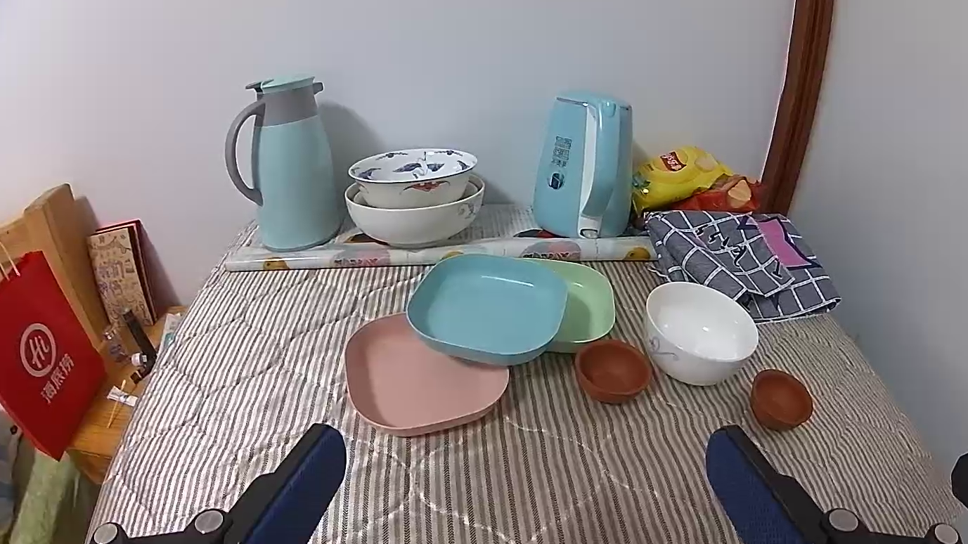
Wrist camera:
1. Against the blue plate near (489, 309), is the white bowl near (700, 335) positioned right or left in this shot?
right
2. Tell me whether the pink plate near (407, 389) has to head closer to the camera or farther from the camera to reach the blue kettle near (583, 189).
farther
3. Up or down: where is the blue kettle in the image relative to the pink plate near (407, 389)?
up
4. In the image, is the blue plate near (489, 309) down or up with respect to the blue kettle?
down
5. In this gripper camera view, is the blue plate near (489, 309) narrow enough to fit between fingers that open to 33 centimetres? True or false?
true
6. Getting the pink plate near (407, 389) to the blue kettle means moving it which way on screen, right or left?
right
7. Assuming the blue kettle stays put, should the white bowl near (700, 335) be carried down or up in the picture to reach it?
up
